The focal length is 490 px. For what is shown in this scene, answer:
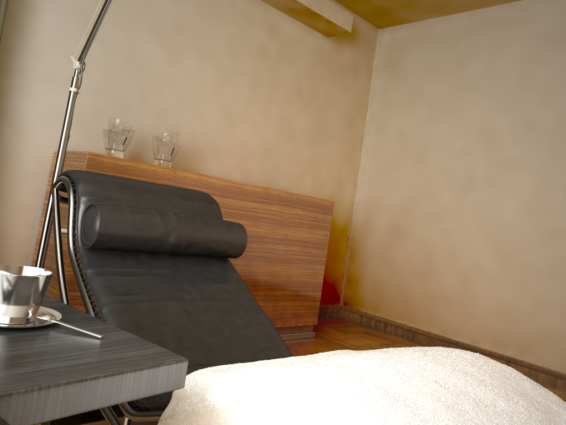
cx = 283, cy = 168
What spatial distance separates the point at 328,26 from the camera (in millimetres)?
3579

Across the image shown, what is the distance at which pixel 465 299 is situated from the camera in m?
3.32

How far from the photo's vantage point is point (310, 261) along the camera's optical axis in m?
3.11

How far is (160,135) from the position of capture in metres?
2.50

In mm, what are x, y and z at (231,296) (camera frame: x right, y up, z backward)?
(-170, -421, -1603)

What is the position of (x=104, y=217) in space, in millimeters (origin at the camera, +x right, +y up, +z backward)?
(-509, -140, -1394)

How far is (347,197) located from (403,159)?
0.56 m

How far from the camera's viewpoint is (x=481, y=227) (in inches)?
131

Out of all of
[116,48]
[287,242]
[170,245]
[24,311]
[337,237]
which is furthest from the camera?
[337,237]

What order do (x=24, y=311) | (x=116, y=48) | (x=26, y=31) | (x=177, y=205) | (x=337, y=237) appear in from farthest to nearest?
1. (x=337, y=237)
2. (x=116, y=48)
3. (x=26, y=31)
4. (x=177, y=205)
5. (x=24, y=311)

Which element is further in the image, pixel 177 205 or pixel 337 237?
pixel 337 237

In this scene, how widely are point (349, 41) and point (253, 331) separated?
2998mm

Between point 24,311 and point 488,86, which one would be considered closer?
point 24,311

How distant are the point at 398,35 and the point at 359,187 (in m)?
1.31

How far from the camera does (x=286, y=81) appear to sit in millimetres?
3516

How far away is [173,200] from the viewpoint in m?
1.74

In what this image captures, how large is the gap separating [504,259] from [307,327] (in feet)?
4.46

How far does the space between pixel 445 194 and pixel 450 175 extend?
0.46 feet

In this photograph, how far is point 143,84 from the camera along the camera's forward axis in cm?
275

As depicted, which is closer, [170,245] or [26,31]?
[170,245]

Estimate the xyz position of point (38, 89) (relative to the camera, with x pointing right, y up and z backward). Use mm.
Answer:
(-1188, 382, -2376)

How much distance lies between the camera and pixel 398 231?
12.4ft

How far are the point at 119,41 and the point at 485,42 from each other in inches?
99.4
